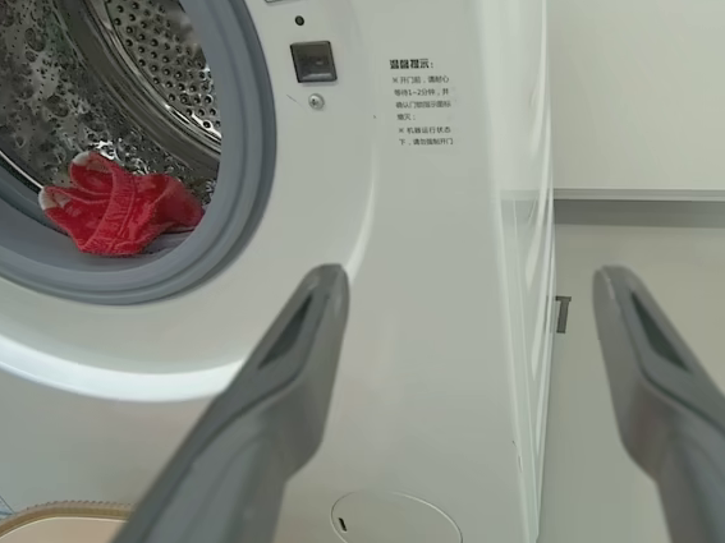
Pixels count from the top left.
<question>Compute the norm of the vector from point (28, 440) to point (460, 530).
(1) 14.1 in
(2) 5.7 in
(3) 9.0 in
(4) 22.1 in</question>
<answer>(1)</answer>
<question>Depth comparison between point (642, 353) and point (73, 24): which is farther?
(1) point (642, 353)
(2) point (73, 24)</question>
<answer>(2)</answer>
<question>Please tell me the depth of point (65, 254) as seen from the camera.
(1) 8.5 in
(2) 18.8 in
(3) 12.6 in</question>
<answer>(2)</answer>
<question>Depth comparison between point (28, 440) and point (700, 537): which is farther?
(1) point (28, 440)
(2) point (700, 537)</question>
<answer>(1)</answer>
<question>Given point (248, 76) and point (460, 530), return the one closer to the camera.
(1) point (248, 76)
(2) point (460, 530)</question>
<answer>(1)</answer>
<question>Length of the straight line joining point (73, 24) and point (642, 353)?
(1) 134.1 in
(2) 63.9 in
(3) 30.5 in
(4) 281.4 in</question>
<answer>(3)</answer>
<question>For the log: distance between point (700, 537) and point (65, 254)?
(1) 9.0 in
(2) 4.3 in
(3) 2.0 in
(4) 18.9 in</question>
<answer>(4)</answer>
